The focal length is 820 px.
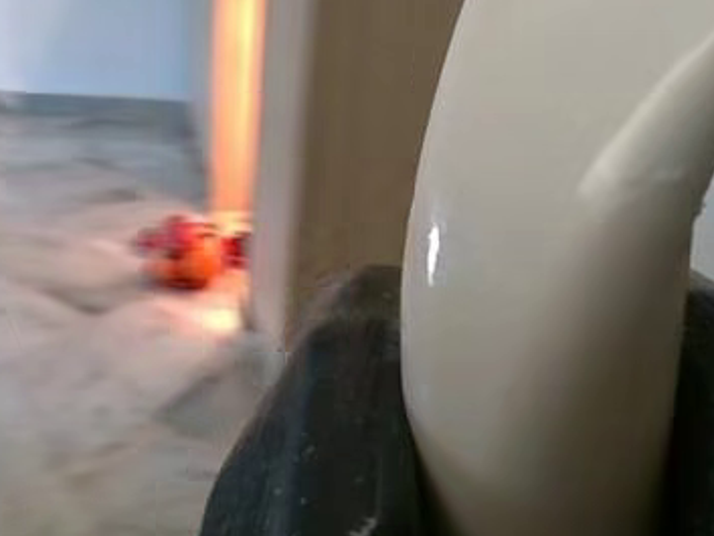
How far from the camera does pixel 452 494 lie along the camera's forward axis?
0.060m

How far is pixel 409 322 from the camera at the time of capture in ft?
0.208

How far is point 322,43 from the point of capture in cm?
104.6

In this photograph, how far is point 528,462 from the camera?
5.7 cm

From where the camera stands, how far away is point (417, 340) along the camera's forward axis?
6.2cm

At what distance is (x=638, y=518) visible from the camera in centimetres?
5.8
